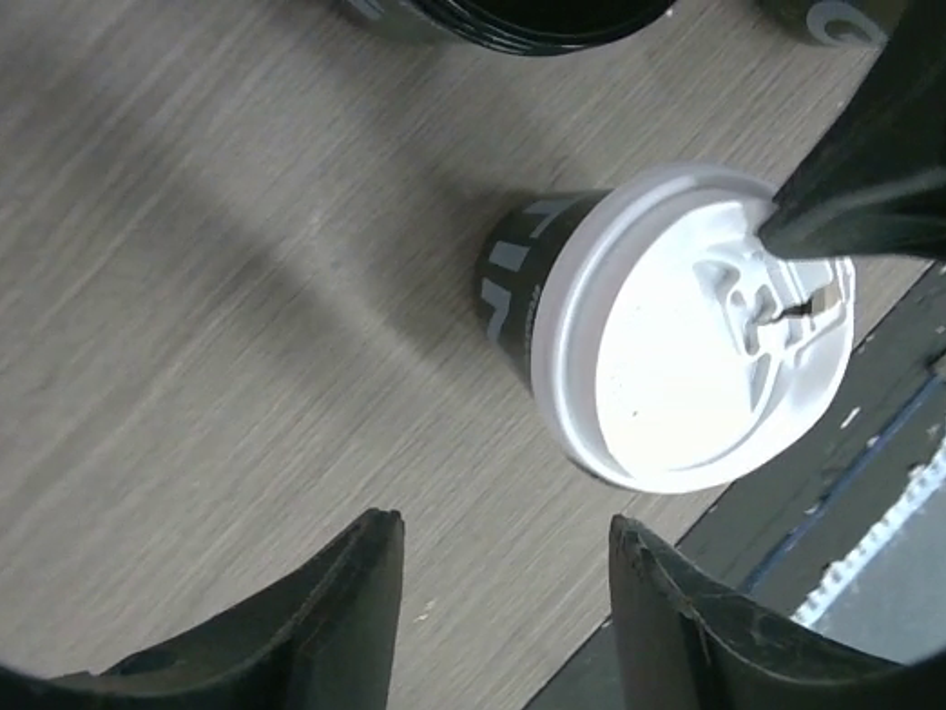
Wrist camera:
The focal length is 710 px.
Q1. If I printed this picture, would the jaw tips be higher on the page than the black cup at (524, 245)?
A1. No

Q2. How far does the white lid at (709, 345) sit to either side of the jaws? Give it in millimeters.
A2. Right: 52 mm

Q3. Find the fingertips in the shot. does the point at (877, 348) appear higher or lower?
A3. Higher

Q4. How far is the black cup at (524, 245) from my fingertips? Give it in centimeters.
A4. Approx. 10.4 cm

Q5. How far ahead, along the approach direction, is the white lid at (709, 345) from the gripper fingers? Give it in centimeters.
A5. Approx. 5.3 cm

